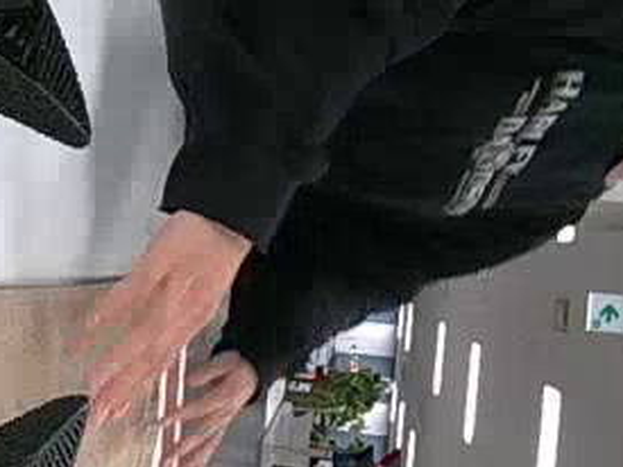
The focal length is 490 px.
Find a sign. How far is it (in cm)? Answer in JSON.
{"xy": [610, 309], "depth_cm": 284.6}
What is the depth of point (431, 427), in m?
9.166
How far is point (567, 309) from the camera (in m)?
3.792
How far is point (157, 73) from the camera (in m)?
0.533
